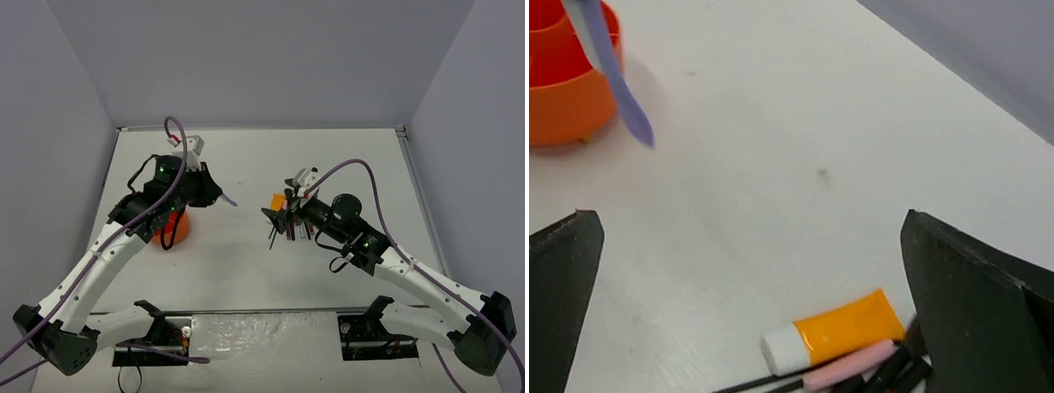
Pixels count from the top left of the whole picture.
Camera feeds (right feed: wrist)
Could you work out how far sideways the hand has to go to line up with the pale pink stick at 857,365?
A. right: 0.082 metres B. left: 0.082 metres
A
how far left or right do the fingers have to go to be in line with the round orange divided tub at 533,74
A. right: 0.190 metres B. left: 0.190 metres
B
Given the gripper's current pointing direction, how far ahead of the fingertips is the pale pink stick at 857,365?
A. 0.153 metres B. 0.044 metres C. 0.082 metres D. 0.286 metres
B
From the fingertips, how far forward (along the gripper axis) is the round orange divided tub at 533,74?
A. 0.117 metres B. 0.255 metres
B
